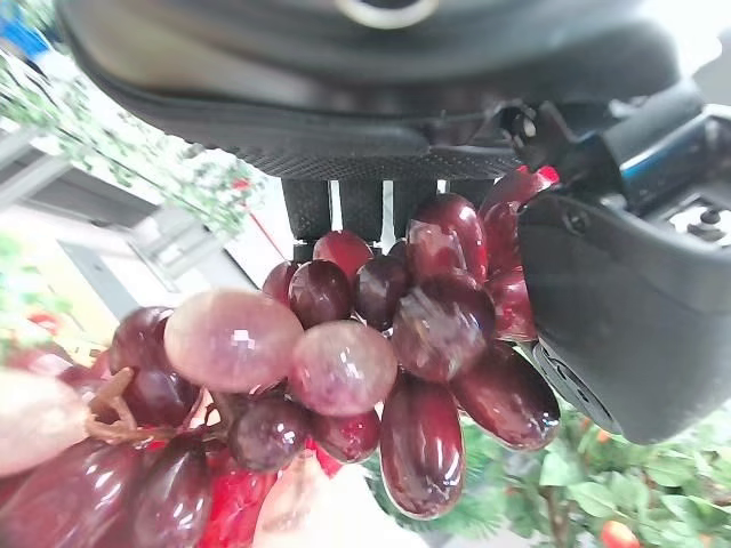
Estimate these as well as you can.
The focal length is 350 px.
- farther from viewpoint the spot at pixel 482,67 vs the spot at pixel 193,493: The spot at pixel 193,493.
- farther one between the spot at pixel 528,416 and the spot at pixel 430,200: The spot at pixel 430,200.
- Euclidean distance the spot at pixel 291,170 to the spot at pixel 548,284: 69 millimetres.
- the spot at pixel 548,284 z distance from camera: 73 millimetres.
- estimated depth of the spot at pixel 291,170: 91 millimetres.
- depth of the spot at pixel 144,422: 92 millimetres.
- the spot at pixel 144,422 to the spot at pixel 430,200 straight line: 100 millimetres.
